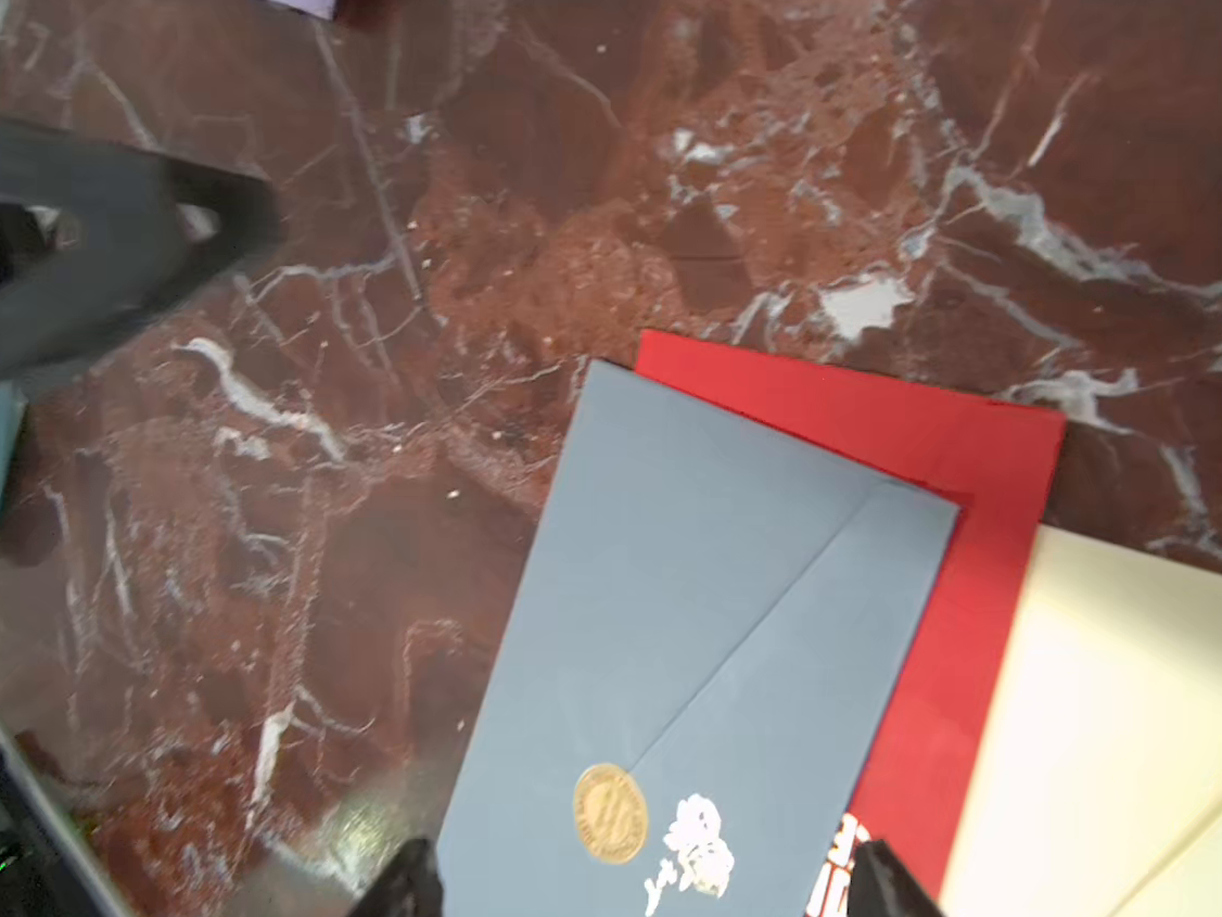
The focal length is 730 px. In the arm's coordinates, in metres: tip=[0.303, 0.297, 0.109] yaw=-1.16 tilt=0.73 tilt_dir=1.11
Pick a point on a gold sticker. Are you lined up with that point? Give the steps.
Gold sticker: at (610, 811)
Spot straight below the gripper: (838, 703)
Error right in the image ≈ -0.067 m
Error up in the image ≈ -0.038 m
Image right, in the arm's axes = (cos(yaw), sin(yaw)) = (cos(-1.16), sin(-1.16)) = (0.399, -0.917)
Image up, in the arm's axes = (-sin(yaw), cos(yaw)) = (0.917, 0.399)
Move = error right × image right + error up × image up = -0.067 × (0.399, -0.917) + (-0.038) × (0.917, 0.399) = (-0.062, 0.046) m
Target = tip + move = (0.303, 0.297) + (-0.062, 0.046) = (0.241, 0.343) m
Length of the move = √((-0.062)² + 0.046²) = 0.077 m
Lined up (within 0.02 m)? 0.077 ≥ 0.02, so no
